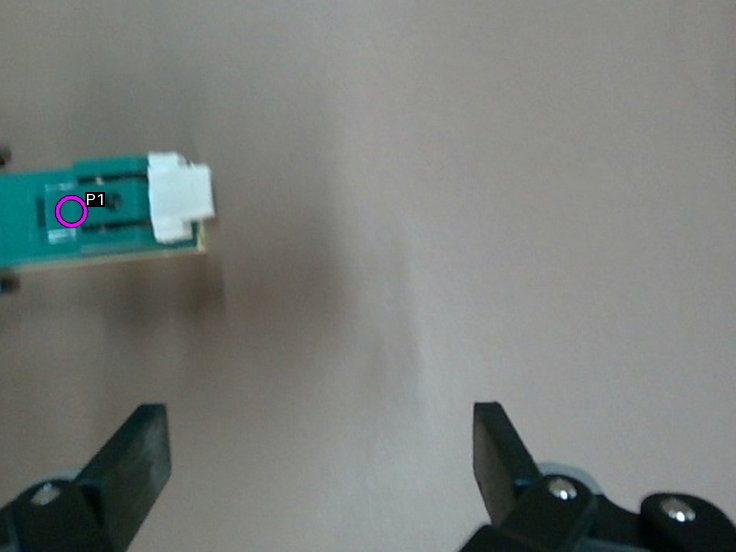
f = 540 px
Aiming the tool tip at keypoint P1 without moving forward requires 12 centimetres left and 6 centimetres up.
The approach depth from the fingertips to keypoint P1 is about 9 centimetres.
